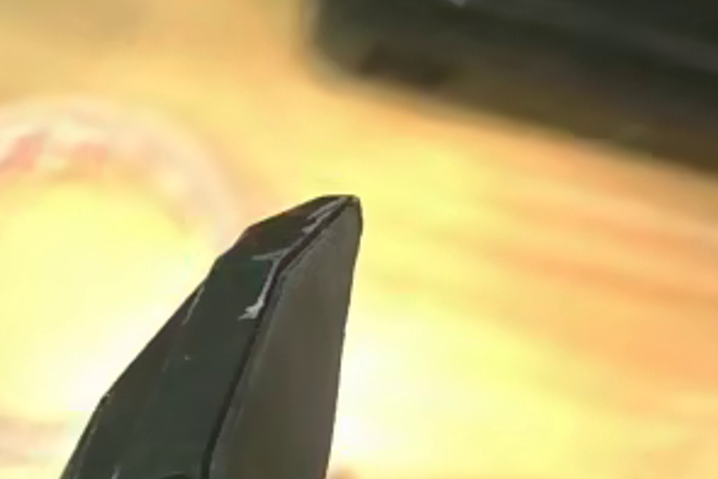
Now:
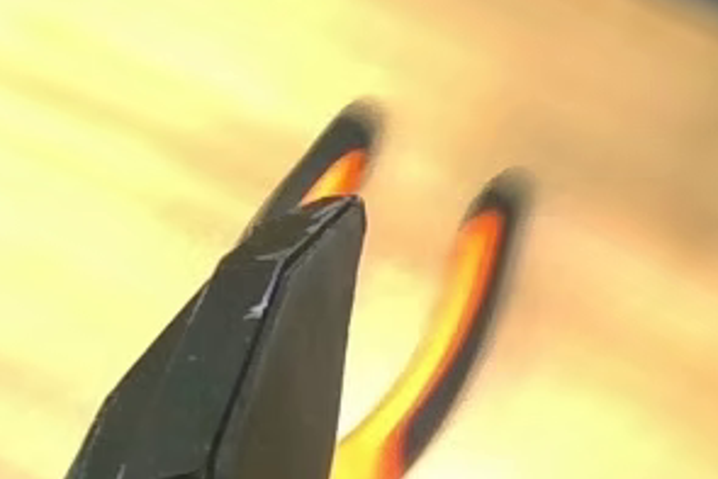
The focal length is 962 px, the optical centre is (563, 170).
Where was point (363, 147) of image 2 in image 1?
out of view
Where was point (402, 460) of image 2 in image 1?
out of view
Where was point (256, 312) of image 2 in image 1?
on the gripper
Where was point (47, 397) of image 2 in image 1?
out of view
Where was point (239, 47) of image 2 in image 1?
out of view
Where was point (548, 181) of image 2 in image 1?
out of view
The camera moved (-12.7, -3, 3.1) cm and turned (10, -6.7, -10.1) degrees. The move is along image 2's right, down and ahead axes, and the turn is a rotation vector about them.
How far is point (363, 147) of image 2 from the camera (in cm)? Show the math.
Same point in image 1: out of view, so can't triangulate
Depth by eye ≈ 24.3 cm
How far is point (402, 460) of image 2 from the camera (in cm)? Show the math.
Same point in image 1: out of view, so can't triangulate
Depth by eye ≈ 20.5 cm
